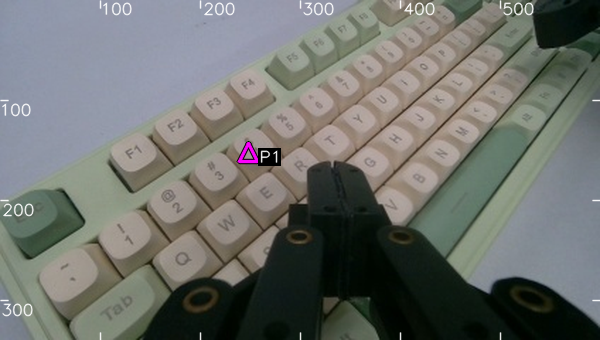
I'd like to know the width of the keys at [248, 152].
About 0.017 m.
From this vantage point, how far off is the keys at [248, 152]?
About 0.127 m.
